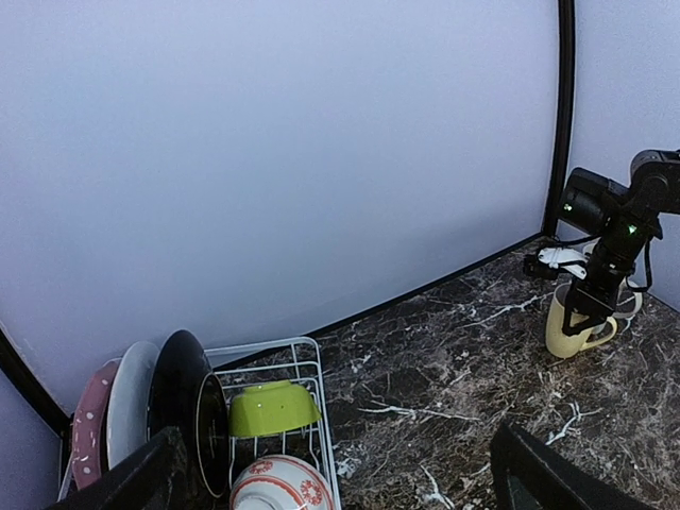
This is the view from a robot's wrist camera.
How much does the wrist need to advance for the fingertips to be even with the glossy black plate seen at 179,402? 13.4cm forward.
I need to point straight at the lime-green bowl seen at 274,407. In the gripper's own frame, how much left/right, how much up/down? 6.3cm left, then 20.4cm down.
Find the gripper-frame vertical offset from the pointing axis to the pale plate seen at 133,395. 13.8cm down.
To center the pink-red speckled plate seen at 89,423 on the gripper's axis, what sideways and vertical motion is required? 22.9cm left, then 16.3cm down.
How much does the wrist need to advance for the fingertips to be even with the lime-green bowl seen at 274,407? 20.1cm forward.
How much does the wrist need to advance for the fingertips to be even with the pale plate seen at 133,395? 13.8cm forward.
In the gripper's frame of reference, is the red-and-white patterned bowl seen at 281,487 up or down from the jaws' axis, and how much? 22.1cm down.
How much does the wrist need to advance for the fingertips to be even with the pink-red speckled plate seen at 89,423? 11.5cm forward.
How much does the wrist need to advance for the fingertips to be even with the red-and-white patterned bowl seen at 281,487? 11.3cm forward.
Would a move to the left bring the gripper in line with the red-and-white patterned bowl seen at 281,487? yep
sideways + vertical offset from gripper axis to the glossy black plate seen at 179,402 13.0cm left, then 13.3cm down.
